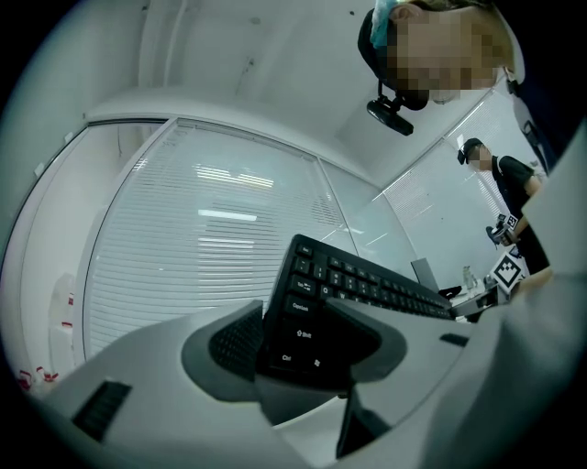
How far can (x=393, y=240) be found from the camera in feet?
3.757

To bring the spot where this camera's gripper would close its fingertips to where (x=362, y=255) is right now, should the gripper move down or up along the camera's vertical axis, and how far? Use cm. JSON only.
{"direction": "down", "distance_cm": 7.4}

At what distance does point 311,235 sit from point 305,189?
35.7 centimetres

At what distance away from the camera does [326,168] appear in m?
1.188

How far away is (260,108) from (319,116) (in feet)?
2.693

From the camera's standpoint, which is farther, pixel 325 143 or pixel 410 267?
pixel 325 143

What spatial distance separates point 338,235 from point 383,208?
1.048 meters

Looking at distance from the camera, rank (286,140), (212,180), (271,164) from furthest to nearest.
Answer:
(286,140) → (271,164) → (212,180)

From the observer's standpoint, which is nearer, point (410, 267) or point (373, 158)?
point (410, 267)

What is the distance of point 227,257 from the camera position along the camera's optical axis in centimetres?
44.2

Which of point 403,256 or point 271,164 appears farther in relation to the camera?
point 403,256

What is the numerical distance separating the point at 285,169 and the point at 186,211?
66.1 cm

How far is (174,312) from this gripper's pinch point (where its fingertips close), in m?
0.422

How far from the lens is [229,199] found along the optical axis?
56.3 centimetres

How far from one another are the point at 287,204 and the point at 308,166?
0.565 m

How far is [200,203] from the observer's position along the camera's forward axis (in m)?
0.485

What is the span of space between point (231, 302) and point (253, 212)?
0.375m

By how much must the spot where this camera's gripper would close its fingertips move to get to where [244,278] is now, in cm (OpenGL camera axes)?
(-17.3, -9.6, -32.6)

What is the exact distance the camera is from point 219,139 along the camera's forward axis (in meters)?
0.741

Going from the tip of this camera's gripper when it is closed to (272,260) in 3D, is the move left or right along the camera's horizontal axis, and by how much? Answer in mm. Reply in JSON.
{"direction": "left", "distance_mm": 88}

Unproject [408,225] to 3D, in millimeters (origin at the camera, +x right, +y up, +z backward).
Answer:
(1462, 110, -1466)

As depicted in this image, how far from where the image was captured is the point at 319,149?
1.315 meters

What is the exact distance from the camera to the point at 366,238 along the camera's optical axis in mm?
903

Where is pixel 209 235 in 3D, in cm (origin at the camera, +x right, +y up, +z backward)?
(-30.0, -0.5, -44.8)

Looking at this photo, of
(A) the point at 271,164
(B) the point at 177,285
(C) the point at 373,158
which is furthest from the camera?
(C) the point at 373,158

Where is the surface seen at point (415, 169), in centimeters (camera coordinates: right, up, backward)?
(153.8, 82.2, -132.6)

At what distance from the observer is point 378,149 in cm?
166.5
